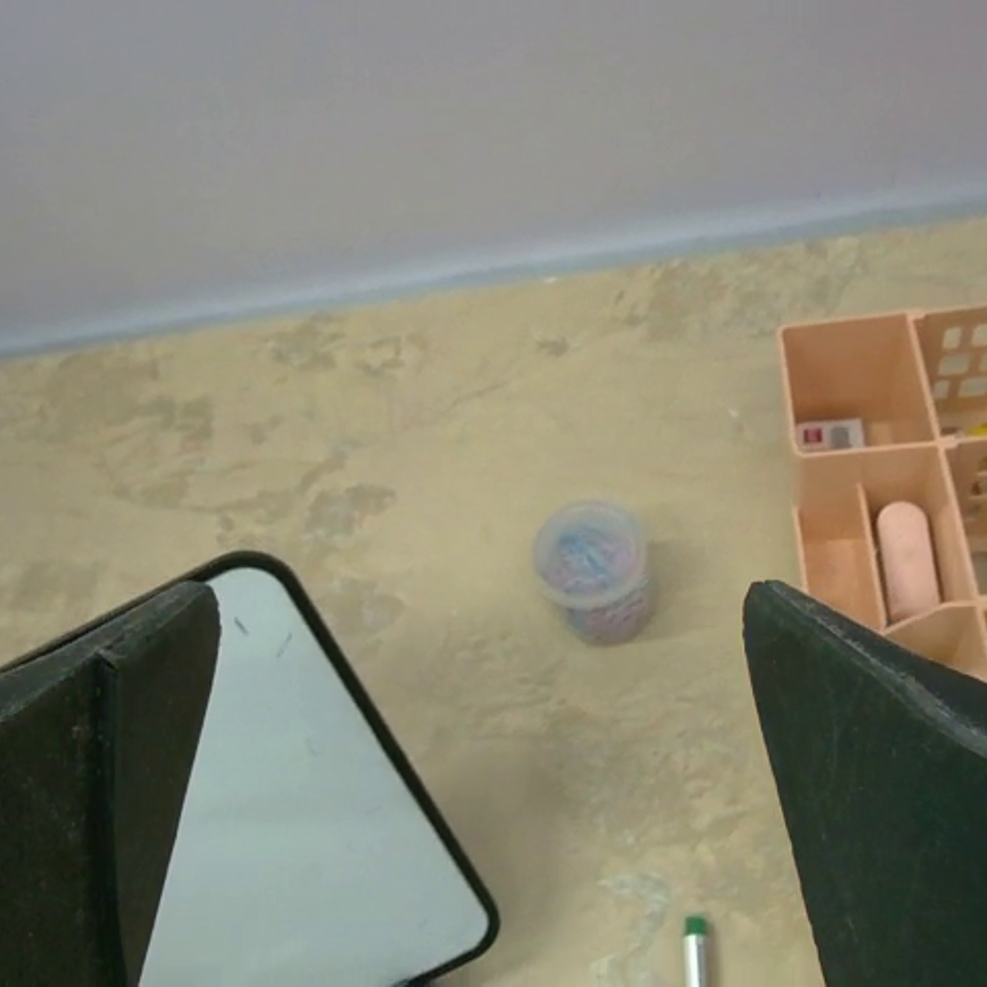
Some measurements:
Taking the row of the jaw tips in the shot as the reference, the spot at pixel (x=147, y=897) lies below it.
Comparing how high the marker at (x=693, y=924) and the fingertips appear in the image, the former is lower.
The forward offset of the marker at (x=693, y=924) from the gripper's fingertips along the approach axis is 2 cm.
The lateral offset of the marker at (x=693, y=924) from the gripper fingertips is 9 cm to the right.
